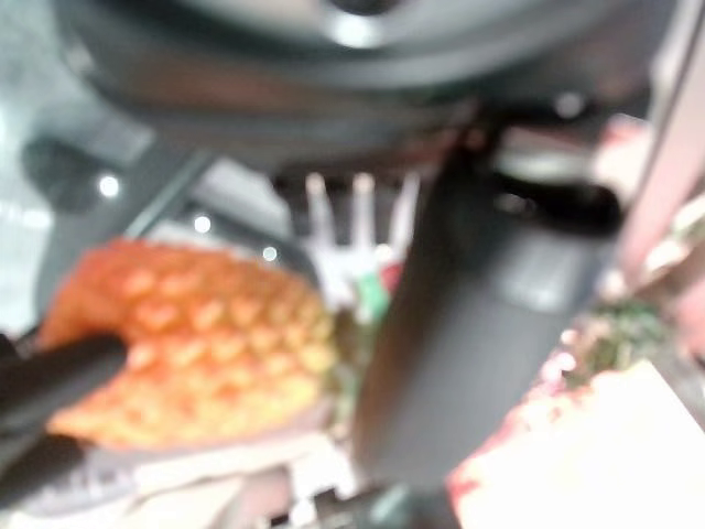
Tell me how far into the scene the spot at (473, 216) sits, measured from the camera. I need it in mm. 59 millimetres
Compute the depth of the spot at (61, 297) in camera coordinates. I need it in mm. 141 millimetres
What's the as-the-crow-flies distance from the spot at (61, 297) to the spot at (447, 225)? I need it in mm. 166 millimetres
